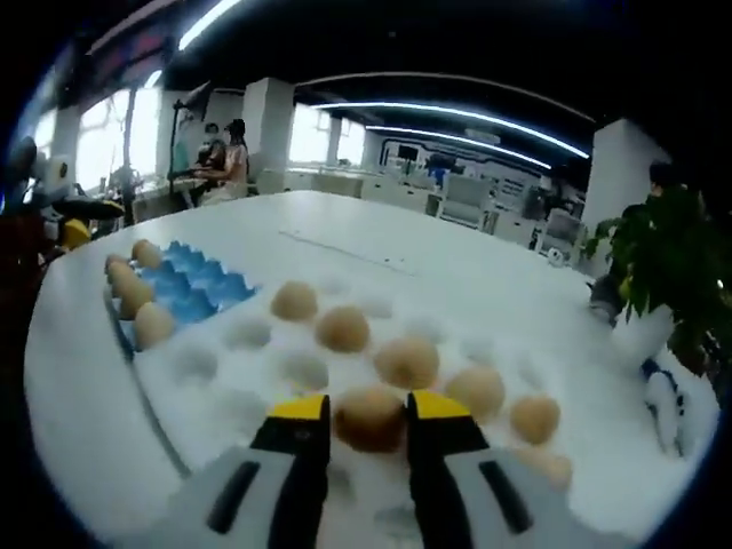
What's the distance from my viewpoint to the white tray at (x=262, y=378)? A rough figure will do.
128 millimeters
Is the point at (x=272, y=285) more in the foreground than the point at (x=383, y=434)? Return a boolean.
False
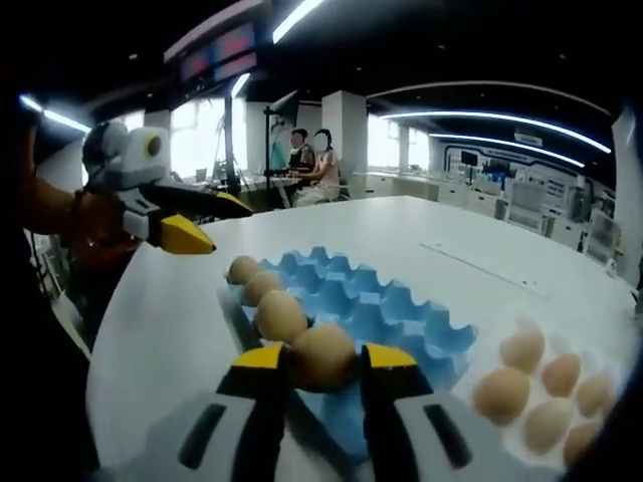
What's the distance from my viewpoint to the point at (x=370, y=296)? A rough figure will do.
179 millimeters
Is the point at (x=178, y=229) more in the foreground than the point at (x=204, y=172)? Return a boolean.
True
